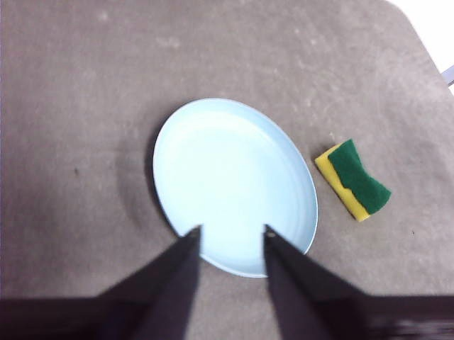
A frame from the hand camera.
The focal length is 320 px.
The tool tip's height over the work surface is 169 mm.
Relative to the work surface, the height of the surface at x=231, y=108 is 20 mm.
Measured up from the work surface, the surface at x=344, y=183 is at 18 mm.
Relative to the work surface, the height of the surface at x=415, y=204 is 0 mm.
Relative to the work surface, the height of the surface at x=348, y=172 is 30 mm.
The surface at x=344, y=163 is 32 mm above the work surface.
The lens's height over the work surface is 280 mm.
